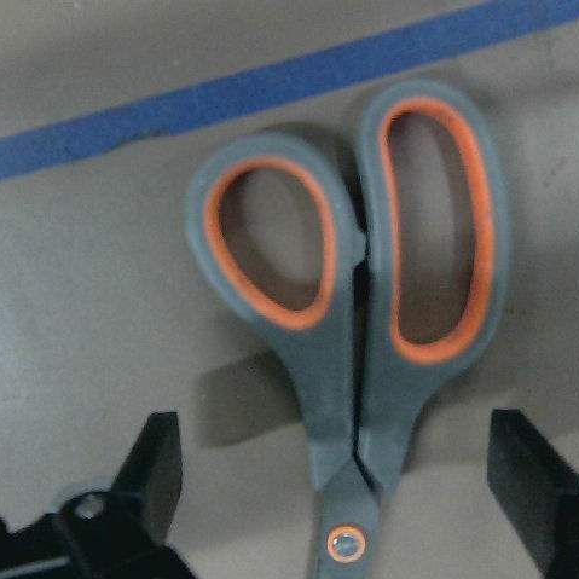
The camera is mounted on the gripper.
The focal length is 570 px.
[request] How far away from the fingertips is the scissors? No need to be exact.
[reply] About 10 millimetres.
